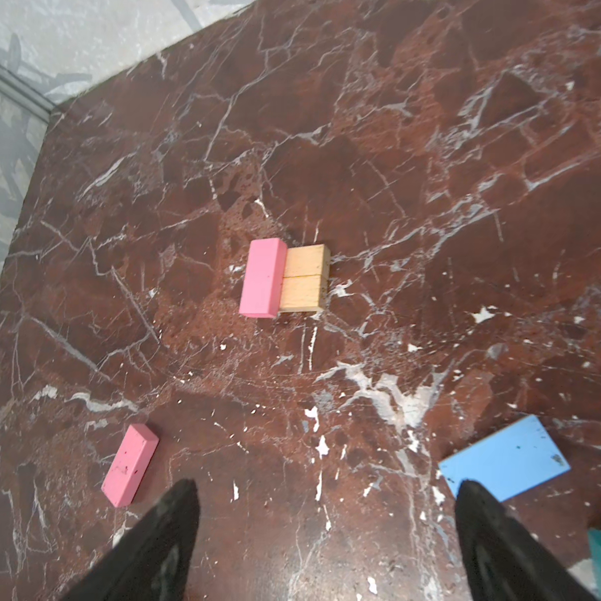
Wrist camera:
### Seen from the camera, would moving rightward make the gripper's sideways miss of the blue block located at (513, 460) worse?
No.

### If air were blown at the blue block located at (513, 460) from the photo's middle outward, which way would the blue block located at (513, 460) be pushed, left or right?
Right.

